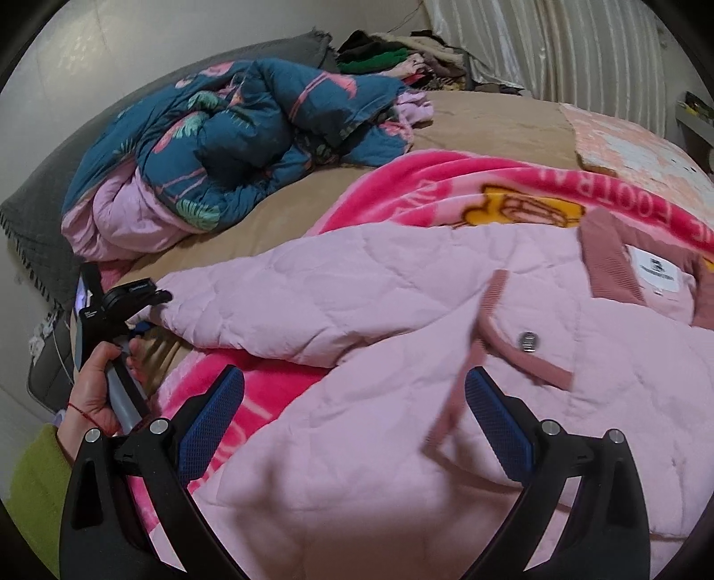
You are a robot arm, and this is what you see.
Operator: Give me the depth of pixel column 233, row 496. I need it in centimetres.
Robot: Approximately 14.2 cm
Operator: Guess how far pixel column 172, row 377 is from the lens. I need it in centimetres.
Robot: Approximately 26.8 cm
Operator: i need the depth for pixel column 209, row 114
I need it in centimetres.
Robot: Approximately 55.4 cm
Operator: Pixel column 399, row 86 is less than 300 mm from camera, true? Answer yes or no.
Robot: No
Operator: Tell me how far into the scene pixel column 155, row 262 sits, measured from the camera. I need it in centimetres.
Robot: Approximately 57.6 cm
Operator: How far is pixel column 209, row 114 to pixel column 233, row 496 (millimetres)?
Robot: Approximately 821 mm
